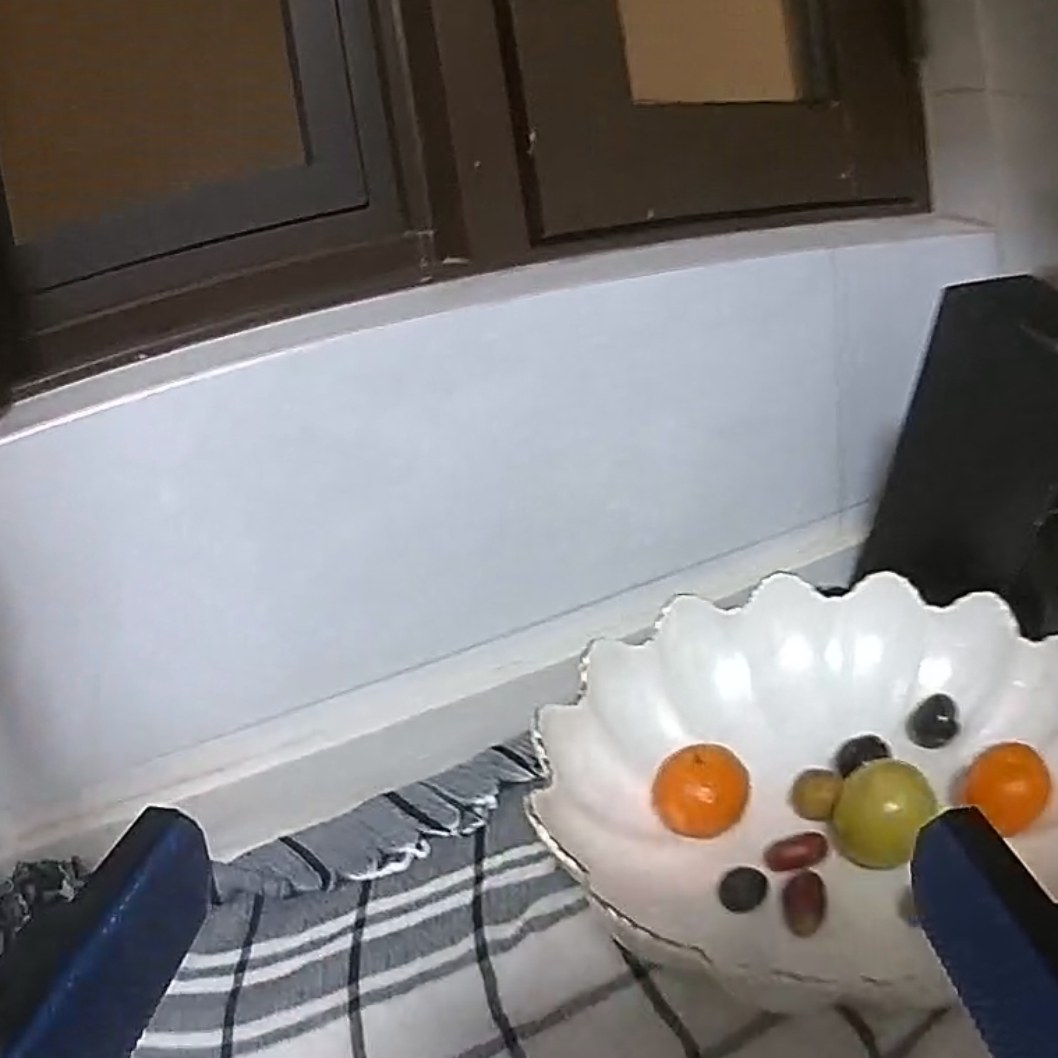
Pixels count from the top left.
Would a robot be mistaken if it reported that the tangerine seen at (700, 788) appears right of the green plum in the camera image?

yes

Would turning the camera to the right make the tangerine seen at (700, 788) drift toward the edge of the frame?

no

